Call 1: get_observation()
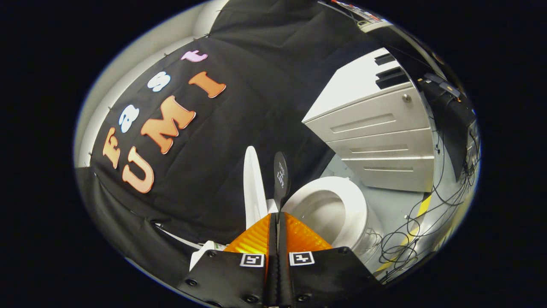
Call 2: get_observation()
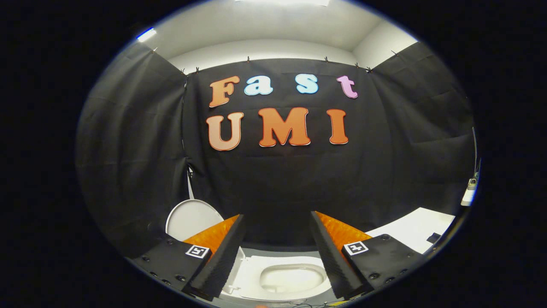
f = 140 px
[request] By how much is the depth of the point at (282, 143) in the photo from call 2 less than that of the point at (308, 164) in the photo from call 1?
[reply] 214 mm.
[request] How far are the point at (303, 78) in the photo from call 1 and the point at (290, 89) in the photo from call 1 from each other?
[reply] ~188 mm.
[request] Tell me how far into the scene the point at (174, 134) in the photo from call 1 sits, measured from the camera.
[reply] ~758 mm.
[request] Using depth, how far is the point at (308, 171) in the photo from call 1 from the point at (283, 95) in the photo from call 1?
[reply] ~800 mm.
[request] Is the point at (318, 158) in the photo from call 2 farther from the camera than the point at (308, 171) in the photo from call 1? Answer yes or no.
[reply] No.
